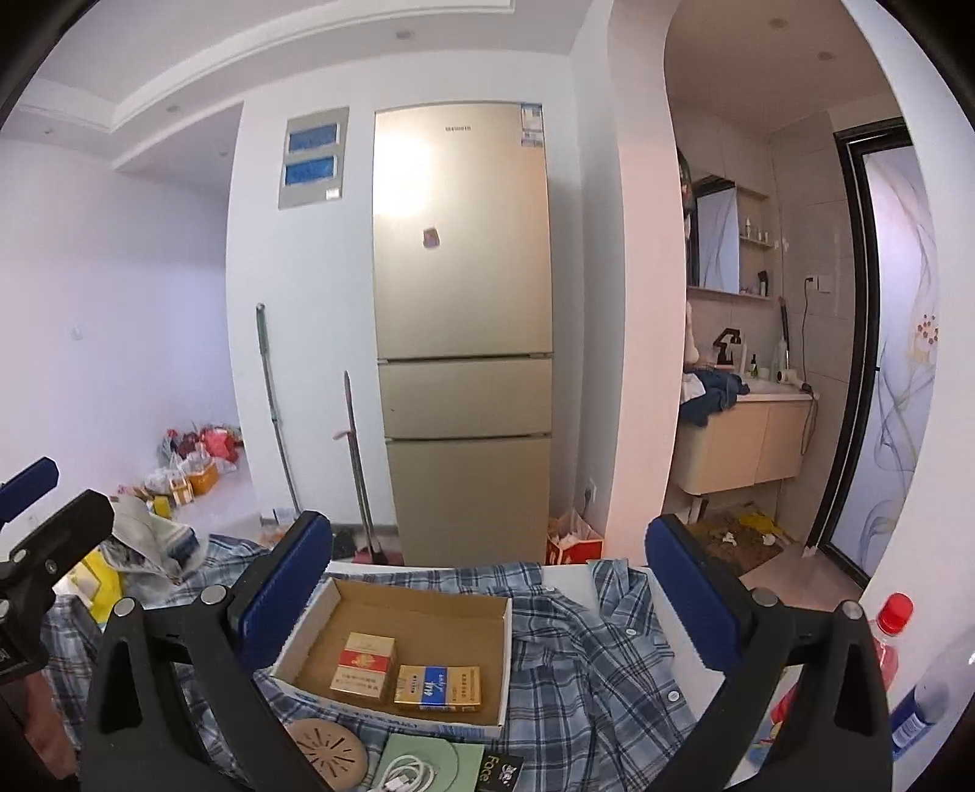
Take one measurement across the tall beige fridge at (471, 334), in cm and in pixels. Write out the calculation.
Actual span ≈ 51.0 cm
Endpoints: (377, 337), (551, 332)
Span in the image = √((551 - 377)² + (337 - 332)²) = 174 px
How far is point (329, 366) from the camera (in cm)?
157.8
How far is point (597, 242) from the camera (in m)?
1.315
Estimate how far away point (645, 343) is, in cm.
115.8
